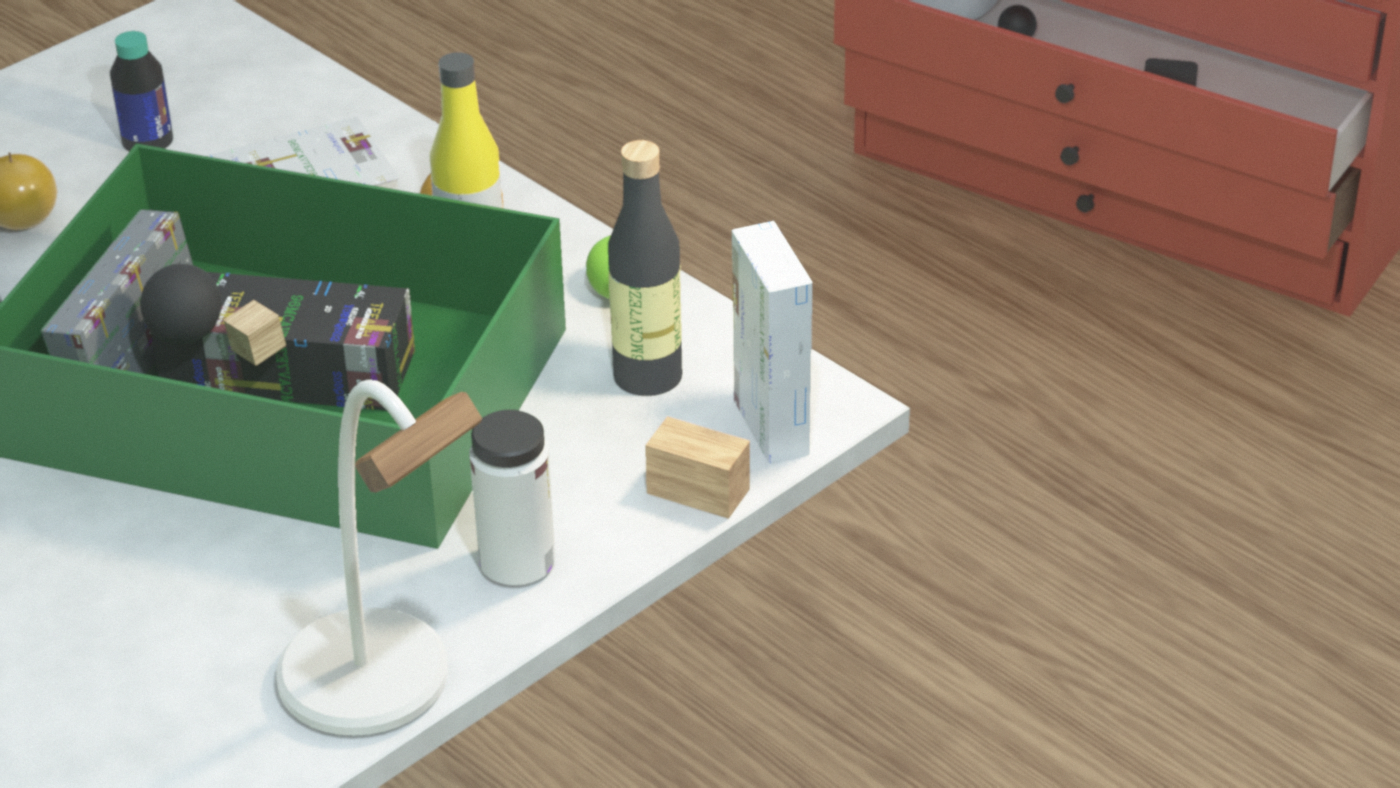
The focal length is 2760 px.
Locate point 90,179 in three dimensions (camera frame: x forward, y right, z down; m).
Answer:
(2.618, -0.578, -0.203)

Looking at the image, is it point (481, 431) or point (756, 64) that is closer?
point (481, 431)

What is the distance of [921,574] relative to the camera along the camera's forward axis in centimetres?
352.0

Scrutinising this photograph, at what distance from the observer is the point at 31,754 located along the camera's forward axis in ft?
6.677

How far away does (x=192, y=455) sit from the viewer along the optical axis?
7.303ft

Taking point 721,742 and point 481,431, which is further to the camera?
point 721,742

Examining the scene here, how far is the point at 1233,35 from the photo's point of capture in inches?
147.88

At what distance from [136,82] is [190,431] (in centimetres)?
52.2

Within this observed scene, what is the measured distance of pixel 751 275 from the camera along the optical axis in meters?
2.206

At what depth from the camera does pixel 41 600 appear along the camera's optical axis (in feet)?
7.101

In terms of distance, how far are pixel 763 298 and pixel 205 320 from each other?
46.5 centimetres

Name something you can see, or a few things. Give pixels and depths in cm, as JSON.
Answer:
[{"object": "ball", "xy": [180, 303], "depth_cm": 225.6}, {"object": "jar", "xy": [512, 497], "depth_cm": 210.4}]

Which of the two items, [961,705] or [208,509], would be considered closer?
[208,509]

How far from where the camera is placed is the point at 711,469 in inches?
86.67

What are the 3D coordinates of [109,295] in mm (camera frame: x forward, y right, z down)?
(2297, -491, -82)

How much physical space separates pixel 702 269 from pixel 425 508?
1890 mm

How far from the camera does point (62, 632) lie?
2.136m

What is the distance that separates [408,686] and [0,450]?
46.7cm
